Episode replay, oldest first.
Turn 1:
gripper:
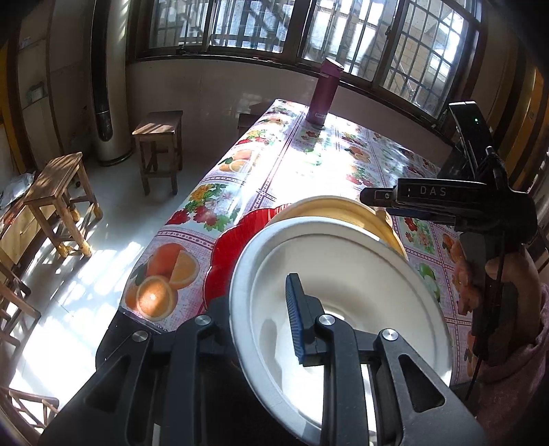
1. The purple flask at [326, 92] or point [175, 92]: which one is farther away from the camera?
point [175, 92]
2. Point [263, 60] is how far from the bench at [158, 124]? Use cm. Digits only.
81.5
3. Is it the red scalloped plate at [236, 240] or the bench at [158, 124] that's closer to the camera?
red scalloped plate
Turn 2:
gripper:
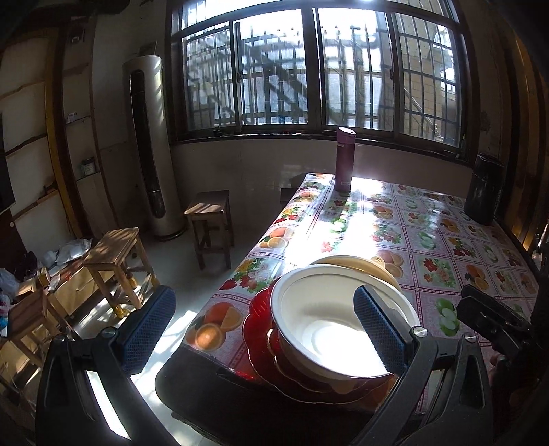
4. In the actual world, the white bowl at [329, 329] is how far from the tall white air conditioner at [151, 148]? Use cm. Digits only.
180.2
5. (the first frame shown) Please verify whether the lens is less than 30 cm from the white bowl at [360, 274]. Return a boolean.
True
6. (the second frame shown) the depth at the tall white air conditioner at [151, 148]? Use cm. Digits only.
149.6
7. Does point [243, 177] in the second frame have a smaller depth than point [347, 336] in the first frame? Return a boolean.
False
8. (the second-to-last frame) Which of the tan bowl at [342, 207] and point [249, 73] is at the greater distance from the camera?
point [249, 73]
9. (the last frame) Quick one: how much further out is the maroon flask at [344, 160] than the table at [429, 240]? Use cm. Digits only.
24.4
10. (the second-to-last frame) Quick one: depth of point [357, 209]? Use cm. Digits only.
17.4
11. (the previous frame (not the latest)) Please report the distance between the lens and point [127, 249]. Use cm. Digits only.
100.9
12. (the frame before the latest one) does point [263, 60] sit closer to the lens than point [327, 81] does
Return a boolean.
False
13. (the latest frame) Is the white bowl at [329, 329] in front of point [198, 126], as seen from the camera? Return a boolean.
True
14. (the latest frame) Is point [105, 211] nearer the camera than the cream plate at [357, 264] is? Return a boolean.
False
